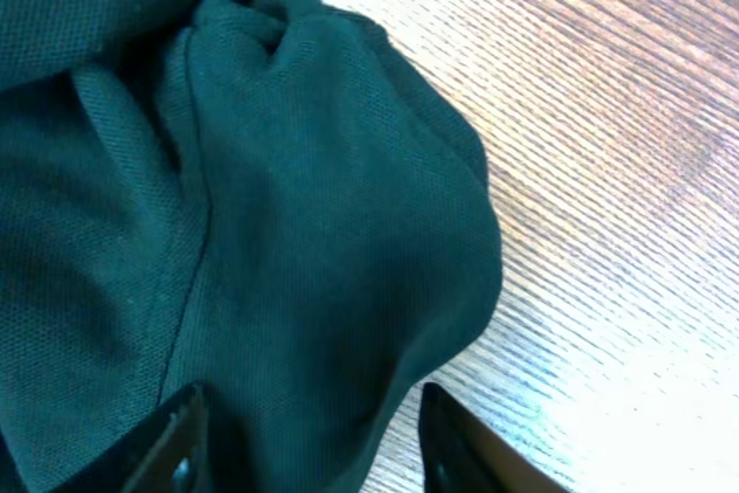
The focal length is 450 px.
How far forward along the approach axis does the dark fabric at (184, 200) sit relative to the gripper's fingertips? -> Approx. 33 mm
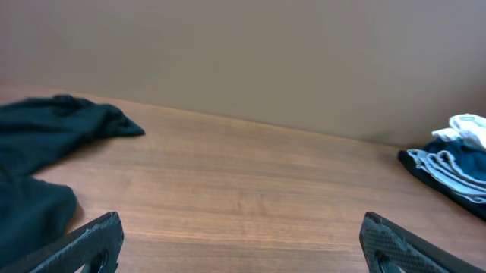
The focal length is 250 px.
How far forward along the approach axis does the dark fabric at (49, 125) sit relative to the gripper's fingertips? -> Approx. 259 mm
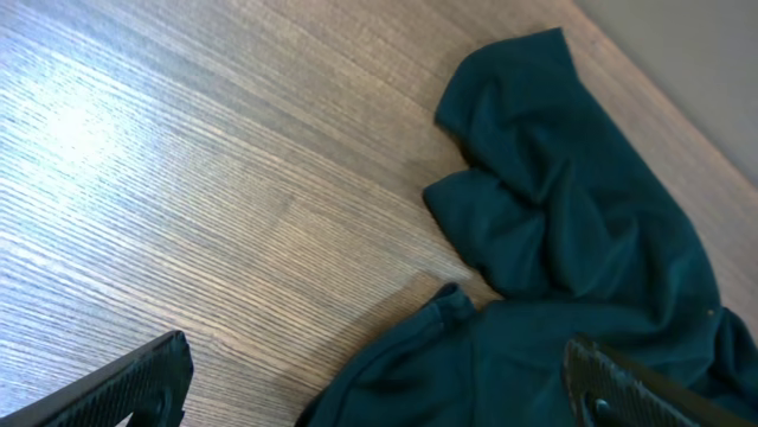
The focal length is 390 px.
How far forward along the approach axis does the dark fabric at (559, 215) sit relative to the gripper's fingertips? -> Approx. 181 mm
